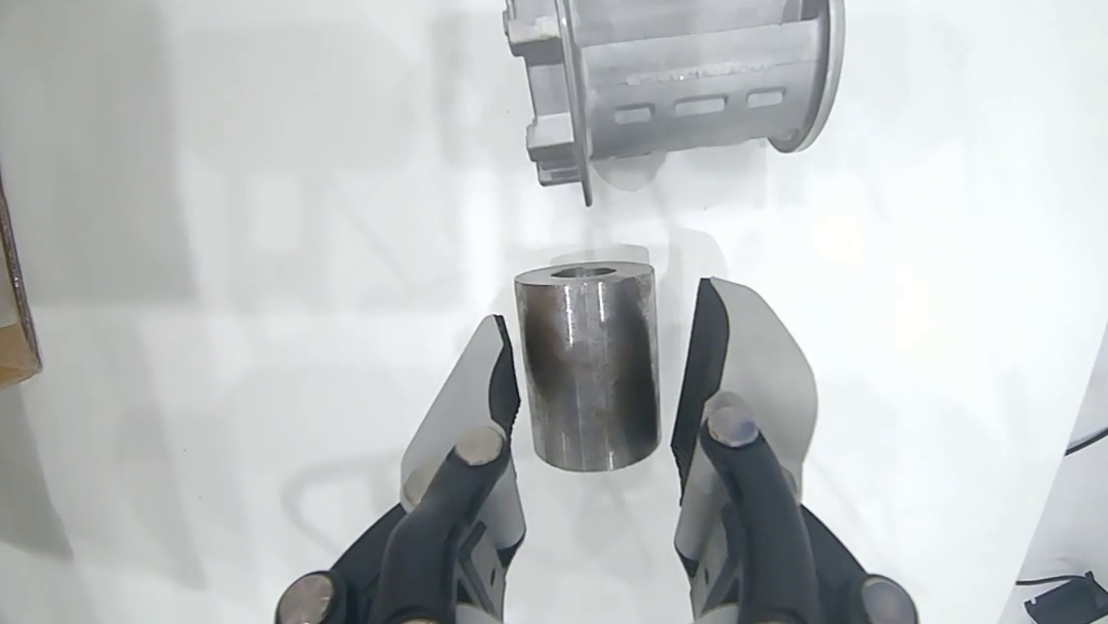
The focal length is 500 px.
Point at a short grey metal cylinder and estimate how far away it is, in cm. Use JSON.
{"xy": [586, 319], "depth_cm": 10.7}
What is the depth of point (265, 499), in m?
0.187
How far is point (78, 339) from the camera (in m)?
0.175
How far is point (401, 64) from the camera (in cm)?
14.6
